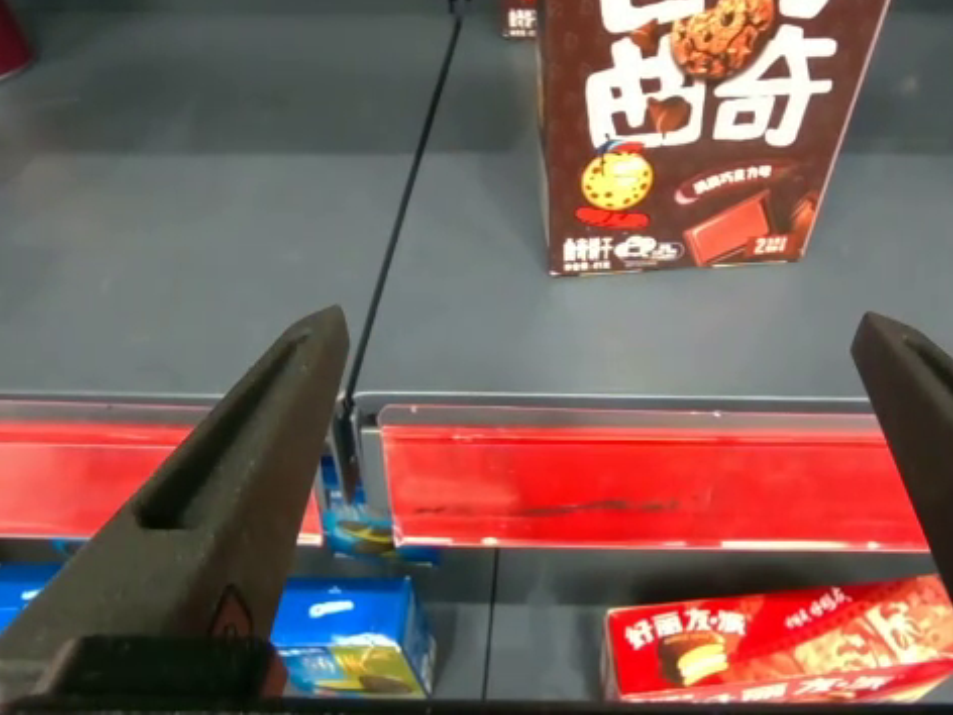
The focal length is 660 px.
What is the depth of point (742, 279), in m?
0.234
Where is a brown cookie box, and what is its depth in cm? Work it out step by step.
Location: (713, 118)
Opposite edges: (542, 132), (844, 132)
Apparent span = 844 - 542 = 302 px
True span: about 9.2 cm
Distance = focal length * true span / apparent span = 660 * 9.2 / 302 = 20.1 cm
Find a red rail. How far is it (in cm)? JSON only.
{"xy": [622, 483], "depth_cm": 19.8}
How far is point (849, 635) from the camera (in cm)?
43.6
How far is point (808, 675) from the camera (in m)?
0.422
